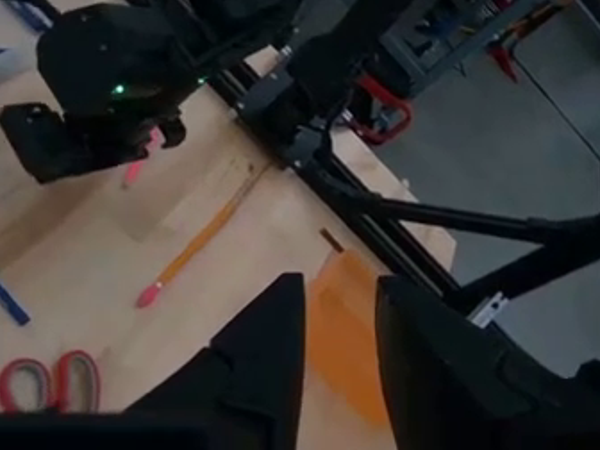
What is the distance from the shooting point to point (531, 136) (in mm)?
4207

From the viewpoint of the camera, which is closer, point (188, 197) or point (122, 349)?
point (122, 349)

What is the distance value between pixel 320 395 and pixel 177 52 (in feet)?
1.353

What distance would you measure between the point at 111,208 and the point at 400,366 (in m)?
0.538

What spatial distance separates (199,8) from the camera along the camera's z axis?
404 mm

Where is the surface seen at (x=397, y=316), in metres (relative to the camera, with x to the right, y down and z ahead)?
(0.015, 0.014, 0.088)

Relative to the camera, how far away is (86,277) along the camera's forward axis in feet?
1.747

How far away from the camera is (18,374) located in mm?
457

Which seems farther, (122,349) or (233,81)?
(233,81)

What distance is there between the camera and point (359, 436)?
66.0cm

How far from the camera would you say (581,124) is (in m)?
5.021

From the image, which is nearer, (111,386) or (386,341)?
(386,341)

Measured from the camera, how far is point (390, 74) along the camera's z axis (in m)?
2.584

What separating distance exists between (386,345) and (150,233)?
0.535 m

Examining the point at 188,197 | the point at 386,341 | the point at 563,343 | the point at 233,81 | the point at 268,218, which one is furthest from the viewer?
the point at 563,343

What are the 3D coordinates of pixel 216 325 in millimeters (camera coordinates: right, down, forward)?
(-87, 104, 603)

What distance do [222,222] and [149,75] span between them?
0.977 ft

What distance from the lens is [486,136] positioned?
12.041ft

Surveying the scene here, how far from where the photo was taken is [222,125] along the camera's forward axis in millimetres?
751

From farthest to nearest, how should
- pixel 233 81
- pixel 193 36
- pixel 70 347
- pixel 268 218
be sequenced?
pixel 233 81 → pixel 268 218 → pixel 70 347 → pixel 193 36

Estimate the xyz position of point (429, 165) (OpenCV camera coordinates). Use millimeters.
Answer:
(670, -313, 3007)

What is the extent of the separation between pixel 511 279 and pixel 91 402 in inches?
21.36

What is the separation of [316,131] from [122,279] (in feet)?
1.145
